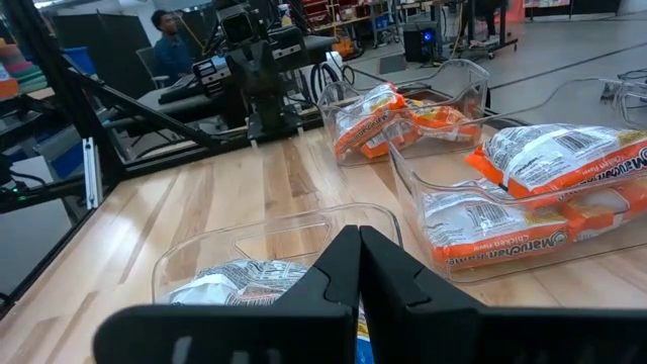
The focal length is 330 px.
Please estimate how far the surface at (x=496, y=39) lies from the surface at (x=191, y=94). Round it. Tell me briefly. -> Roughly 525 cm.
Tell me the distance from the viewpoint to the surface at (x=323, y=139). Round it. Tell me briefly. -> Roughly 70 cm from the viewpoint.
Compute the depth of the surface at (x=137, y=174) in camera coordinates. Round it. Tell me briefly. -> 77 cm or so.
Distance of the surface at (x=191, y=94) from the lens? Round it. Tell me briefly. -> Estimated at 123 cm.
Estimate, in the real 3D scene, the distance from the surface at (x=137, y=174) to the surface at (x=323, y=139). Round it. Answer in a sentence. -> It comes to 46 cm.
